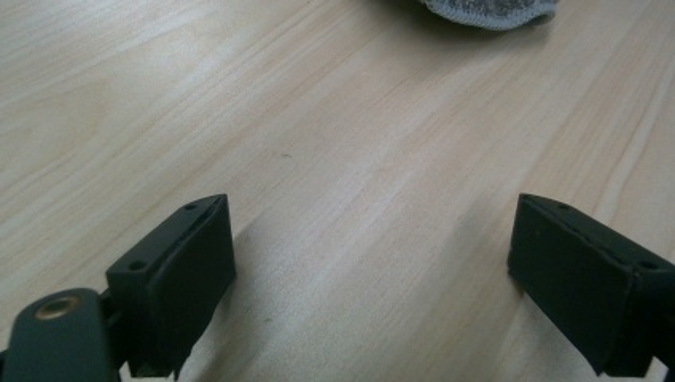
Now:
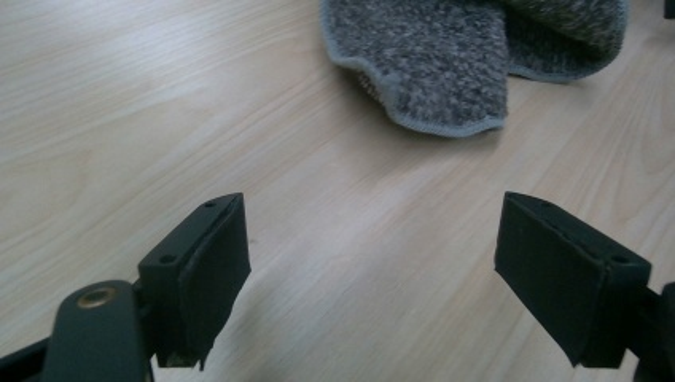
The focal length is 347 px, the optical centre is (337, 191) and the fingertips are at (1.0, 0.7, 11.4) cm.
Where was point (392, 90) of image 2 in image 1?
out of view
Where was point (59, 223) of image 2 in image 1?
[81, 154]
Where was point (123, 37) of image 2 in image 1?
out of view
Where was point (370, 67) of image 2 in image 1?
out of view
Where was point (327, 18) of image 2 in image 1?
out of view
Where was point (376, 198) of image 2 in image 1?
[416, 103]
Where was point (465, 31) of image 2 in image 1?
out of view
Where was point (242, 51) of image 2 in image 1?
out of view
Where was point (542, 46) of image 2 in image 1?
out of view
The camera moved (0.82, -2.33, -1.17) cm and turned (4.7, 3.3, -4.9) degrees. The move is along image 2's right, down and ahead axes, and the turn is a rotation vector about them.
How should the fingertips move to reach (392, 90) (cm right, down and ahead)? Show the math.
Same point in image 1: out of view, so can't triangulate
Depth by eye ≈ 14.9 cm
Right of the camera = (x - centre x) · depth / focal length = (392 - 337) · 14.9 / 347 = 2.4 cm
Down from the camera = (y - centre y) · depth / focal length = (90 - 191) · 14.9 / 347 = -4.3 cm
From the fingertips = (right, down, depth) - fingertips = (2.4, -4.3, 14.9) - (1.0, 0.7, 11.4) = (1.4, -5.0, 3.5) cm
Would the fingertips close on that exact spot? no
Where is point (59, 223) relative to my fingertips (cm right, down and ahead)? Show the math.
Same point in image 1: (81, 154)
Lens distortion: small
With the camera's turn undone = (81, 154) rotated by (-4.7, -3.3, 4.9) degrees = (54, 158)
Shift in y = 158 - 223 = -65 px
Pixels from centre = 158 - 191 = -33 px
Depth = (focal length · move down - pixels from centre · move ahead) / shift = (347 · (-2.33) - (-33) · (-1.17)) / (-65) = (-808.51 - 38.61) / (-65) = -847.12 / (-65) = 13.0 cm
Right of the camera ≈ -10.6 cm
Down from the camera ≈ 1.2 cm
From the fingertips = (right, down, depth) - fingertips = (-10.6, 1.2, 13.0) - (1.0, 0.7, 11.4) = (-11.6, 0.5, 1.6) cm
Would the fingertips close on that exact spot? no
